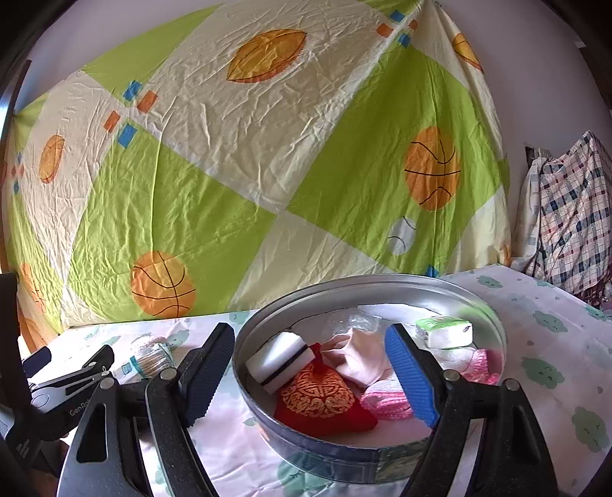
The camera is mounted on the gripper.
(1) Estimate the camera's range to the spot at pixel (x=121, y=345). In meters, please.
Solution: It's 0.331 meters away.
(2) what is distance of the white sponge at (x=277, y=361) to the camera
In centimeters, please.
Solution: Somewhere near 19.4 centimeters.
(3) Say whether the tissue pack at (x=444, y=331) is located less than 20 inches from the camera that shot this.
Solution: Yes
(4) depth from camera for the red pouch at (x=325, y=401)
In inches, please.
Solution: Around 6.2 inches.
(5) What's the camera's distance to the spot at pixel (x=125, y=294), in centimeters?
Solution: Depth: 37.0 centimeters.
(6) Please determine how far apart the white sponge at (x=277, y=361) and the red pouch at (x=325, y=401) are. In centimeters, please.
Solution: Estimated: 5.8 centimeters.
